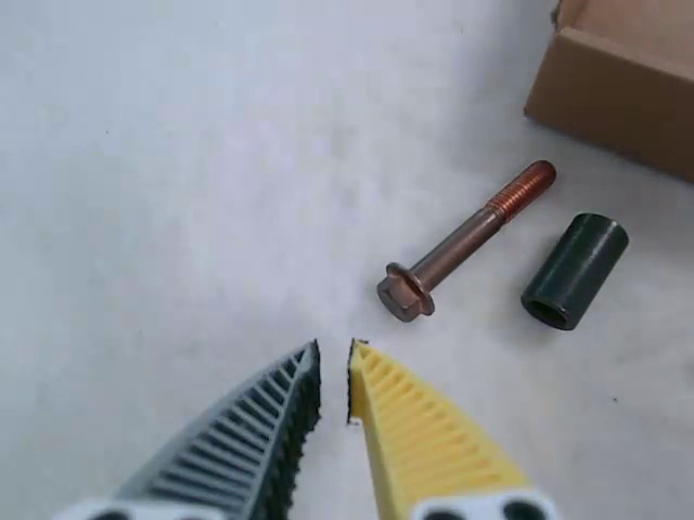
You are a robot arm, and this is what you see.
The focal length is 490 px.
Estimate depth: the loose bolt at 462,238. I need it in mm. About 155mm.
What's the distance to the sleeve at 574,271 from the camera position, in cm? About 14cm.
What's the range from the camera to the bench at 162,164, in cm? About 18cm.
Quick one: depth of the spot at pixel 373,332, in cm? About 16cm.
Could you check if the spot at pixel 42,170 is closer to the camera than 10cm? No.
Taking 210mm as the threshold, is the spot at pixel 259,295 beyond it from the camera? No.
